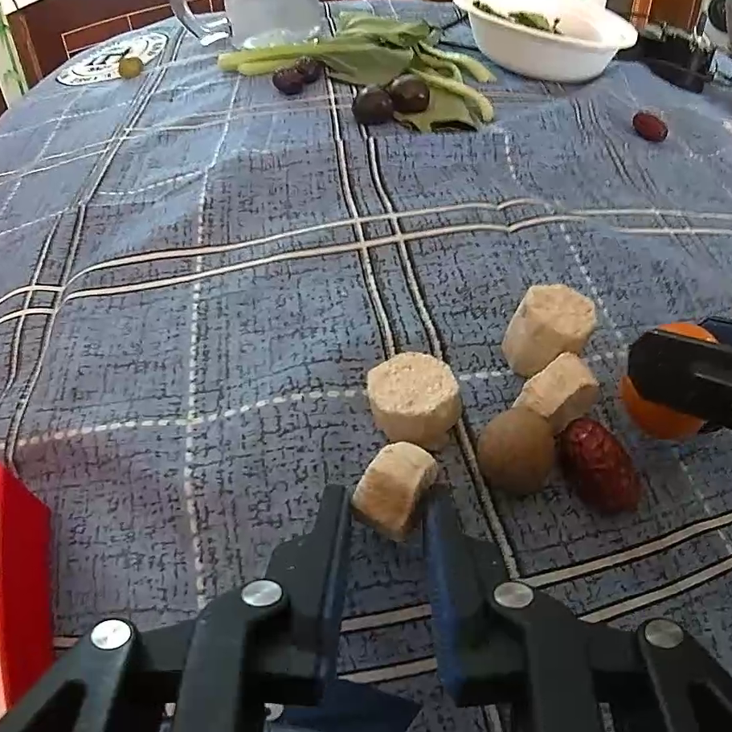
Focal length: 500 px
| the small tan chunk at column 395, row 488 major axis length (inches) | 1 |
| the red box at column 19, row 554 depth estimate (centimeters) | 10 |
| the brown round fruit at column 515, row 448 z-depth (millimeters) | 125 |
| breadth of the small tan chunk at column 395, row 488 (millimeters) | 15 |
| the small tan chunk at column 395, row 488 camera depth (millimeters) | 114 |
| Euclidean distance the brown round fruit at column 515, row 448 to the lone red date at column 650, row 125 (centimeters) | 27 |
